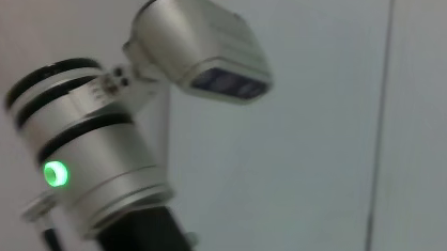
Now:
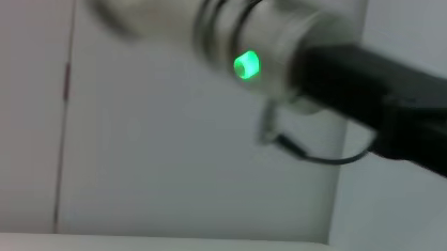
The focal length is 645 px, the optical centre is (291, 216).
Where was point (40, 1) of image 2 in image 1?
out of view
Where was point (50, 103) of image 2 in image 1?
out of view
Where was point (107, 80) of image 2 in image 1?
out of view
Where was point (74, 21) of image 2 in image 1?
out of view
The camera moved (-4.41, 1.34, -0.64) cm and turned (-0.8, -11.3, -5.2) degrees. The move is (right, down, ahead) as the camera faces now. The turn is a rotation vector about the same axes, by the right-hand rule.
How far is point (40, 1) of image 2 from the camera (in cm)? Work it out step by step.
Same point in image 1: out of view, so can't triangulate
Estimated depth ≈ 70.1 cm
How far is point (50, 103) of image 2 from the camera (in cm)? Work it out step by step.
Same point in image 1: out of view, so can't triangulate
Estimated depth ≈ 73.2 cm
